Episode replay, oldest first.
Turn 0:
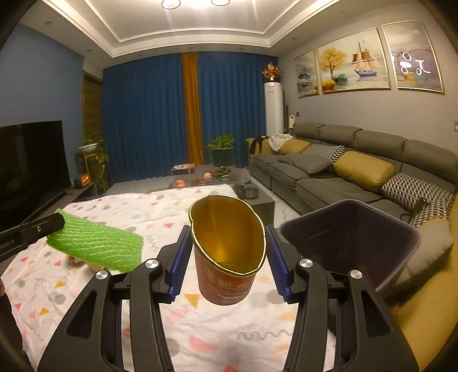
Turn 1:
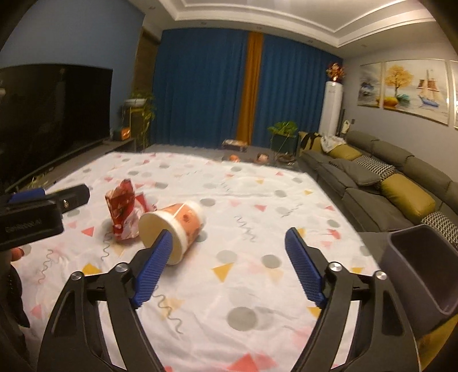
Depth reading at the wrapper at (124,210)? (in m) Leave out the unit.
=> 0.22
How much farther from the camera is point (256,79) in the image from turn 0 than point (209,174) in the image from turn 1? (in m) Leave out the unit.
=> 2.57
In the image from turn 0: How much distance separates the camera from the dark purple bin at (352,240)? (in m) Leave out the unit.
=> 0.35
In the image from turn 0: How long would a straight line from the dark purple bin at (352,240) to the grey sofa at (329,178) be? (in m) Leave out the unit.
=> 1.39
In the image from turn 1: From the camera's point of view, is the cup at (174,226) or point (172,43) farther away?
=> point (172,43)
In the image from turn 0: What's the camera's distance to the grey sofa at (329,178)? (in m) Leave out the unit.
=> 1.54
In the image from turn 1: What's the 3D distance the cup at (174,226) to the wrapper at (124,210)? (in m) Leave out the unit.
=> 0.09
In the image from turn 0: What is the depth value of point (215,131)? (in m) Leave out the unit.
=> 3.24
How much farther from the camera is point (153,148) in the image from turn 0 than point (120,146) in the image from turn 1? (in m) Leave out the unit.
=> 1.44
